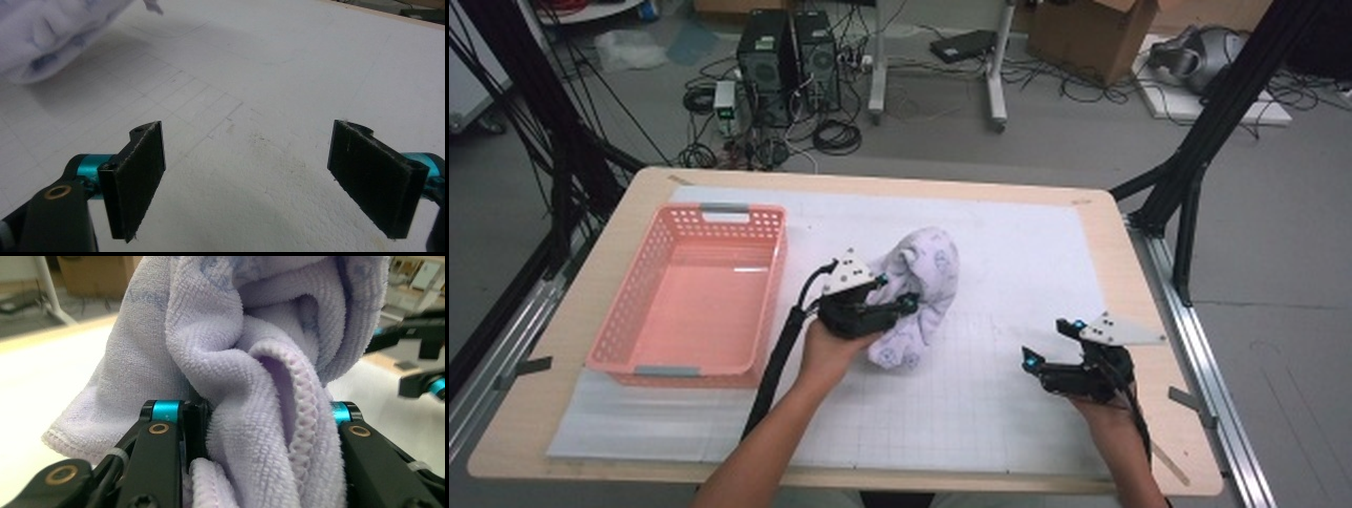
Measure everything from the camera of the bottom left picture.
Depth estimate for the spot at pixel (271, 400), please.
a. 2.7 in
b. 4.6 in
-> a
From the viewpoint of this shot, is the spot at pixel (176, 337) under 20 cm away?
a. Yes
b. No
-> a
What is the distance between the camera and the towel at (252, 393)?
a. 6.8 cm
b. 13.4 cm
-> a
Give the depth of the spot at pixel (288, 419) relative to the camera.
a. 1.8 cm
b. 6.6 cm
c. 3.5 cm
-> b
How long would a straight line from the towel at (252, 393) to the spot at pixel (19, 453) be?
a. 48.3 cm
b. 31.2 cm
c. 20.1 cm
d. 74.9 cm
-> c
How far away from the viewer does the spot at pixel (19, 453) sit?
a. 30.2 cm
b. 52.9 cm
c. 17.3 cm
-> c
